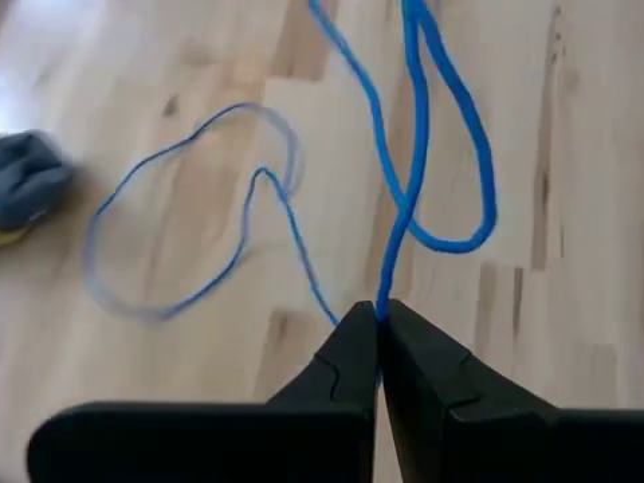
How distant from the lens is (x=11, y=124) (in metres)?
0.350

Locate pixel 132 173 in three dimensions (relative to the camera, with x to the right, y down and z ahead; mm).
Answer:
(-141, -50, 326)

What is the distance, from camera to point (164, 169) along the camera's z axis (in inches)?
12.90

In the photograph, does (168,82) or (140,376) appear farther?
(168,82)

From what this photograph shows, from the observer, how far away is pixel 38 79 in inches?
14.29

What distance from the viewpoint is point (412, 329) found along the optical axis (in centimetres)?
8.5

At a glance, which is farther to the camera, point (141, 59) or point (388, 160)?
point (141, 59)

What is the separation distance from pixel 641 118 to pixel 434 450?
35.6 cm

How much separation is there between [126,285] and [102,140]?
0.396 feet

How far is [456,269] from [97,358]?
0.244 meters

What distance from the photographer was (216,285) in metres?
0.296

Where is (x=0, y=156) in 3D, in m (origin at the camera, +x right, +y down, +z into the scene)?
(-0.212, -0.056, 0.290)

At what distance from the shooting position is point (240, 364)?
0.911 feet

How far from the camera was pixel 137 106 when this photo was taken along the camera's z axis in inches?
13.69

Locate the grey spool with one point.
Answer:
(0, 188)

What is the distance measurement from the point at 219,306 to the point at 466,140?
0.699 feet

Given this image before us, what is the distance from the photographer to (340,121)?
331mm

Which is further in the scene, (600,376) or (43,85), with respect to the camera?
(43,85)
